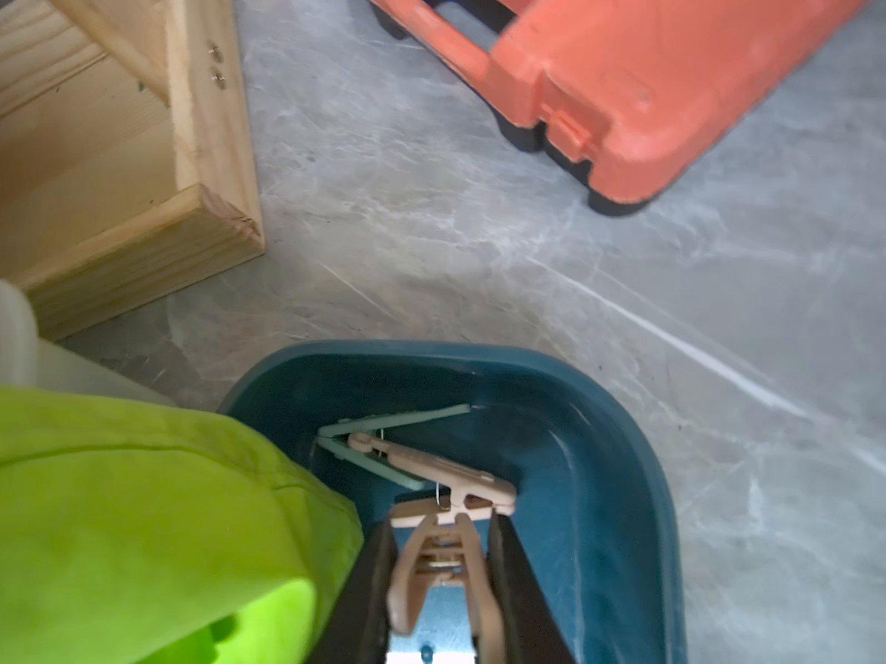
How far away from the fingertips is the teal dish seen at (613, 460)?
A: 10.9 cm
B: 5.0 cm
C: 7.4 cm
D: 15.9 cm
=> C
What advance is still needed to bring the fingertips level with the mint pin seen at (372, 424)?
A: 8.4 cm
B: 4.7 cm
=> A
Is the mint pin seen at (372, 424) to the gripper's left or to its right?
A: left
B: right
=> A
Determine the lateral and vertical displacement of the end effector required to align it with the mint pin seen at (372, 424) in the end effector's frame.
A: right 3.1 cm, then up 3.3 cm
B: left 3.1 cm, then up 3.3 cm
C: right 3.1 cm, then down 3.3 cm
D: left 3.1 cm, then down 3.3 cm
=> D
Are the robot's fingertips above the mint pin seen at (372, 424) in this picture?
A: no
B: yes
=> A
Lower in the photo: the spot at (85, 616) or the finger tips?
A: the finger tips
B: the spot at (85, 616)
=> B
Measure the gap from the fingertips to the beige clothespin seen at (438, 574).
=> 0.7 cm.
